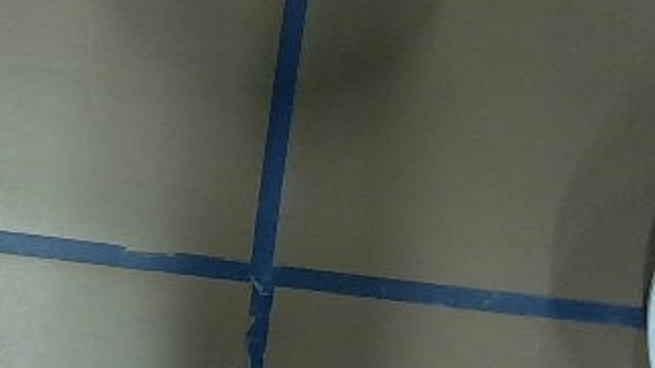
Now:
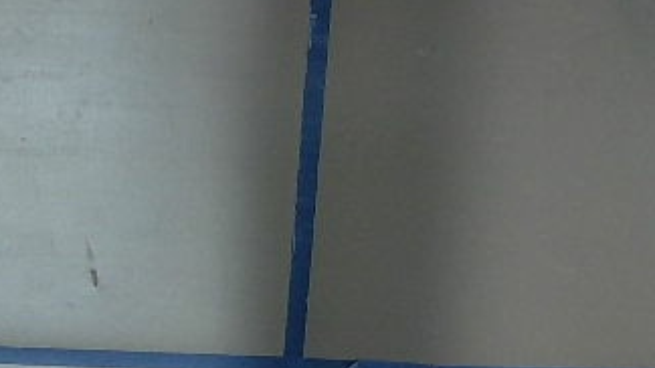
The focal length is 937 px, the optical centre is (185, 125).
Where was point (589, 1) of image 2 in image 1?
out of view
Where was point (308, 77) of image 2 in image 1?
out of view
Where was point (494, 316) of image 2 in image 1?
out of view
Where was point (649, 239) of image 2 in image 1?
out of view
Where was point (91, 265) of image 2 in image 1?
out of view
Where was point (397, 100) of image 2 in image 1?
out of view
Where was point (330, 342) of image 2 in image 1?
out of view
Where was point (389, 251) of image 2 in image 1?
out of view
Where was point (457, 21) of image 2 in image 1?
out of view
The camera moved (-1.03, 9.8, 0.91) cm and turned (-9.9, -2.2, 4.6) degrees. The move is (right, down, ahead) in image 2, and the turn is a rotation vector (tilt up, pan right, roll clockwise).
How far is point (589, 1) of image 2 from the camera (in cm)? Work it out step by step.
In image 1: out of view, so can't triangulate
Depth ≈ 43.8 cm
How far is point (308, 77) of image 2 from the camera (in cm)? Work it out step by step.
In image 1: out of view, so can't triangulate
Depth ≈ 44.8 cm
